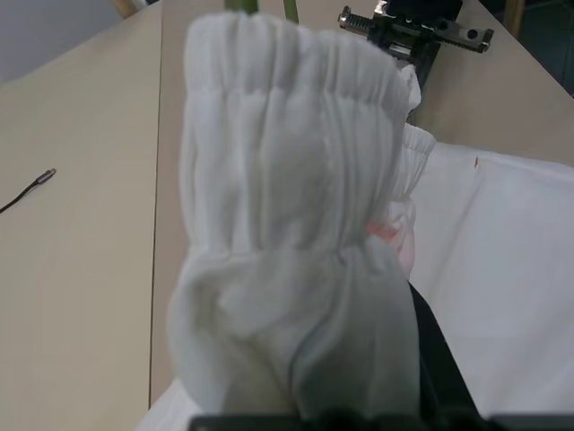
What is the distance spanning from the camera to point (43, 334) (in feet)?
1.17

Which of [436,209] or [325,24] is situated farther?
[325,24]

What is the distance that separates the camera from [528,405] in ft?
0.61

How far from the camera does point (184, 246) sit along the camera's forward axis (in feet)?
1.11

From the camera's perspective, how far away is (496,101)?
28.4cm

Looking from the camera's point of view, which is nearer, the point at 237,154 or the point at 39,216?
the point at 237,154

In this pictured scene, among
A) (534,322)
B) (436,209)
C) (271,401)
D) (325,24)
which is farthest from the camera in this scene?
(325,24)

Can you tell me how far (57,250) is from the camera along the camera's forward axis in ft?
1.34

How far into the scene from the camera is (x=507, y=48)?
0.30 metres

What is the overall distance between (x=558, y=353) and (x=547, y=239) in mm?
71

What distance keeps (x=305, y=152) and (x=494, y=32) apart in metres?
0.31

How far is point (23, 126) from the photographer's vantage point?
23.40 inches

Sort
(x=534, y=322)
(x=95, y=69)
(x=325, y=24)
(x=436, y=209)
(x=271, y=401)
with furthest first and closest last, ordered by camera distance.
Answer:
(x=95, y=69) → (x=325, y=24) → (x=436, y=209) → (x=534, y=322) → (x=271, y=401)

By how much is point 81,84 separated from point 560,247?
0.68m

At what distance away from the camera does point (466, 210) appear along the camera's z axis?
0.25m

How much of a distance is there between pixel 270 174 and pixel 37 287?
0.40 m

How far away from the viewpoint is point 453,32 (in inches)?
9.29

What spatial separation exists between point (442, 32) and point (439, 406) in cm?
23.7

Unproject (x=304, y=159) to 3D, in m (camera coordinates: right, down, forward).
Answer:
(0.007, -0.020, 0.123)

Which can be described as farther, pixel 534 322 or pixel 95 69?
pixel 95 69

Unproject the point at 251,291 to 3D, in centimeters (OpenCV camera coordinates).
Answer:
(-1.1, 2.4, 11.6)

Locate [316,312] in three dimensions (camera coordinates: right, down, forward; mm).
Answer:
(10, 31, 117)

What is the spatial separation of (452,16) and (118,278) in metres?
0.37
